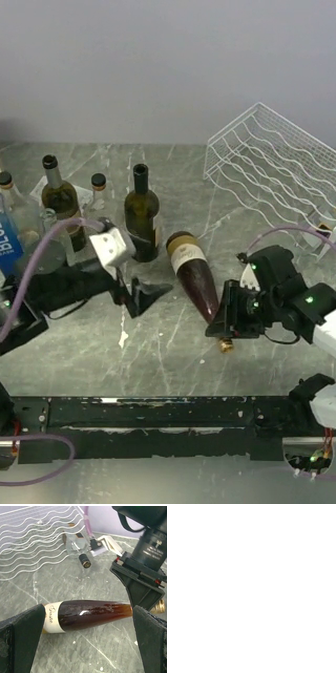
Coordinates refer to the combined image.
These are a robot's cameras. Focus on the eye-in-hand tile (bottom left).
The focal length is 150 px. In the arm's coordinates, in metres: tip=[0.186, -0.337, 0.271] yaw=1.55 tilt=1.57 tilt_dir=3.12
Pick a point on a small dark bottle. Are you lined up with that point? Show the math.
Small dark bottle: at (84, 559)
Going straight down, the gripper lands at: (102, 667)
Offset right in the picture ≈ -0.045 m
Offset up in the picture ≈ 0.311 m
Picture right, in the arm's axes = (cos(yaw), sin(yaw)) = (cos(1.55), sin(1.55)) = (0.021, 1.000)
Picture up, in the arm's axes = (-sin(yaw), cos(yaw)) = (-1.000, 0.021)
Move = offset right × picture right + offset up × picture up = -0.045 × (0.021, 1.000) + 0.311 × (-1.000, 0.021) = (-0.312, -0.038) m
Goal = tip + move = (0.186, -0.337) + (-0.312, -0.038) = (-0.126, -0.375) m
Length of the move = √((-0.312)² + (-0.038)²) = 0.314 m
Lined up (within 0.02 m)? 0.314 ≥ 0.02, so no
